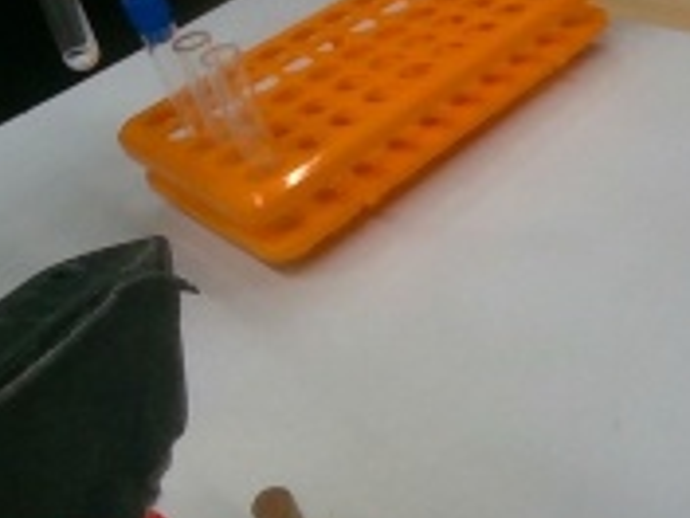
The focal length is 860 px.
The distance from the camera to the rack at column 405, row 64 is 40.8 centimeters.
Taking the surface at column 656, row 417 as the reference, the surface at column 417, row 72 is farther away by 13.7 centimeters.
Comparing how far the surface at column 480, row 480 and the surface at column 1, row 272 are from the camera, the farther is the surface at column 1, row 272.
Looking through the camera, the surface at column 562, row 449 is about 27.4 centimeters away.
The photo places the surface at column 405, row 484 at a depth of 28.6 centimeters.
